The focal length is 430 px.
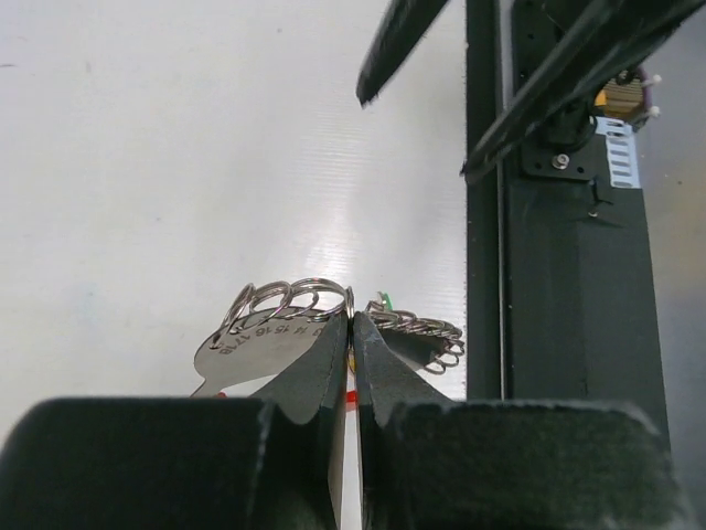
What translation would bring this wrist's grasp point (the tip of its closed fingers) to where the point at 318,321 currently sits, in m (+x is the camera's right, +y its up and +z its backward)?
(-0.011, 0.000, -0.001)

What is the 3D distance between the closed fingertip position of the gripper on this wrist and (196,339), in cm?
21.8

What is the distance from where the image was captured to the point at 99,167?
0.354 metres

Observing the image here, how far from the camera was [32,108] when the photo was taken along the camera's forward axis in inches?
14.20

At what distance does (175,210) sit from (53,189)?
99 millimetres

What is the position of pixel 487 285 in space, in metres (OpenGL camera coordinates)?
(0.111, -0.011, -0.365)

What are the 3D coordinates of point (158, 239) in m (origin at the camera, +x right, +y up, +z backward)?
(-0.158, 0.026, -0.344)

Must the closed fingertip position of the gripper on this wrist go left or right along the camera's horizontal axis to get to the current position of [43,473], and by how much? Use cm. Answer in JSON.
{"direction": "left", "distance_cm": 2.0}

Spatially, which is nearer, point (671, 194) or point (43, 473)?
point (43, 473)

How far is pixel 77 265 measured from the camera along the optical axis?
334 millimetres

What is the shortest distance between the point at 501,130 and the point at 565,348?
293 mm

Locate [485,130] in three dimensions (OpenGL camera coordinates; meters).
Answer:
(0.121, 0.131, -0.400)

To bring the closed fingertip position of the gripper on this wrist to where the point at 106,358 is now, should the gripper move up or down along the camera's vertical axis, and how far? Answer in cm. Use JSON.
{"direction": "down", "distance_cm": 4.7}

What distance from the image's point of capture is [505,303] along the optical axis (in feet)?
1.186

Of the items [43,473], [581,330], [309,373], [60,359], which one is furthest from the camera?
[581,330]

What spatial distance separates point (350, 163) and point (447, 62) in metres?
0.145

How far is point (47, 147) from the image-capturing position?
1.161ft

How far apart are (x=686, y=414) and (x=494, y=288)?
18.3cm

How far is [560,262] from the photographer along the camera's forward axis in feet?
1.209

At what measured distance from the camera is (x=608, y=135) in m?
0.405

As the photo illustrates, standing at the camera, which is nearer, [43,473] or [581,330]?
[43,473]

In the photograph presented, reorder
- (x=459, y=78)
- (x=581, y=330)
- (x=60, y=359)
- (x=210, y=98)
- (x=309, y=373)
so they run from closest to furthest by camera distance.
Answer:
(x=309, y=373) → (x=60, y=359) → (x=581, y=330) → (x=210, y=98) → (x=459, y=78)

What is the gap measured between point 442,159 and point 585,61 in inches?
11.54

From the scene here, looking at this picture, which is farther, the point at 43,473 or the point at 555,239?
the point at 555,239

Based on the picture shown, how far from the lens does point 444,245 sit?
0.366 meters

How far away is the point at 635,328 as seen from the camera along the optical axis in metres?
0.359

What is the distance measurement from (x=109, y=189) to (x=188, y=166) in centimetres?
6.5
